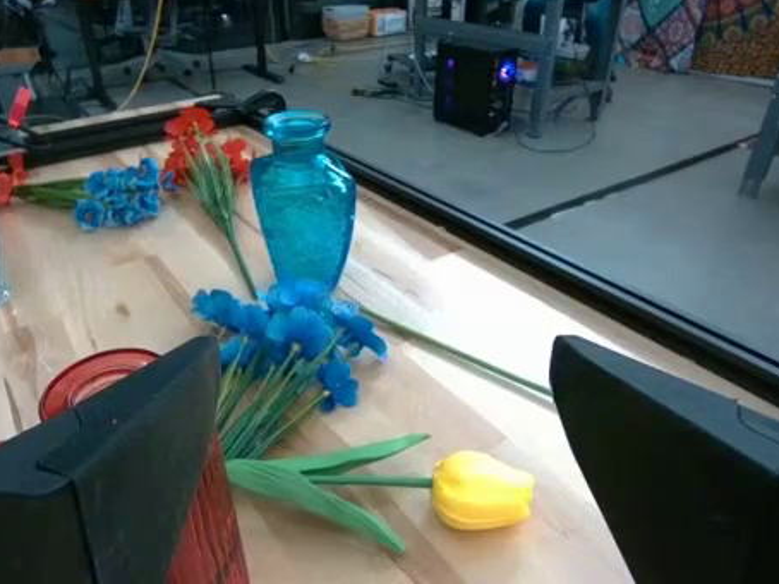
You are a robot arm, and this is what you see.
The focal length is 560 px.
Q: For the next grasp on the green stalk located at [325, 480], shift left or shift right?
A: left
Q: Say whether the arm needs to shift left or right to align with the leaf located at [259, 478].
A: left
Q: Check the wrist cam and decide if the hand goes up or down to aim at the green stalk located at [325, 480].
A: down
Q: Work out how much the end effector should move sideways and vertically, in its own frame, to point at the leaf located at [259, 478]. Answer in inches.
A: left 2.0 inches, down 4.9 inches
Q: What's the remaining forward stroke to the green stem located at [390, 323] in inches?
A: 10.0 inches
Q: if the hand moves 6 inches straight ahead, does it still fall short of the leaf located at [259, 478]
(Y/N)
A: N
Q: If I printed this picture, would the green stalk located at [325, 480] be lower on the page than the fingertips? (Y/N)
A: Y
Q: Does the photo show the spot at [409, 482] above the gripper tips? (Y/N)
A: N
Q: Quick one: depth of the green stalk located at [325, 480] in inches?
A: 10.3 inches
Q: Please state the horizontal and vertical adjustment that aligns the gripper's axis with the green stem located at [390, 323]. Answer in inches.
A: right 0.7 inches, down 4.6 inches
